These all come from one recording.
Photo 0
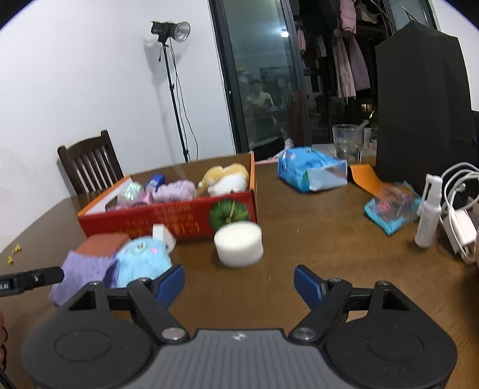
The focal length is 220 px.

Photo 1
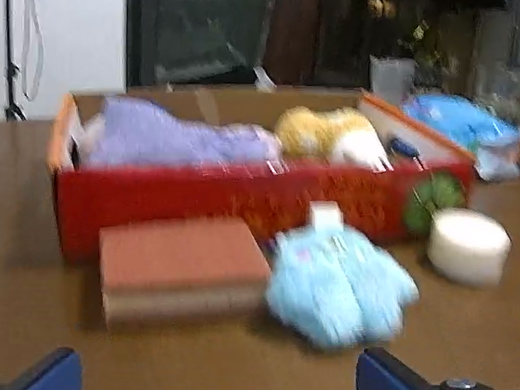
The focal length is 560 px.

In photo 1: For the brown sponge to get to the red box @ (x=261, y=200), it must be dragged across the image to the right.
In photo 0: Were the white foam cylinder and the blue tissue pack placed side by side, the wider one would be the blue tissue pack.
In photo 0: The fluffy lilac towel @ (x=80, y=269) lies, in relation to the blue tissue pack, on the left side of it in the image.
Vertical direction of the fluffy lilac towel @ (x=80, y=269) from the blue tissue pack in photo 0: down
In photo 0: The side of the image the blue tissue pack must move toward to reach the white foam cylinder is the left.
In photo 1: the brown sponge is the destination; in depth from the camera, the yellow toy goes closer
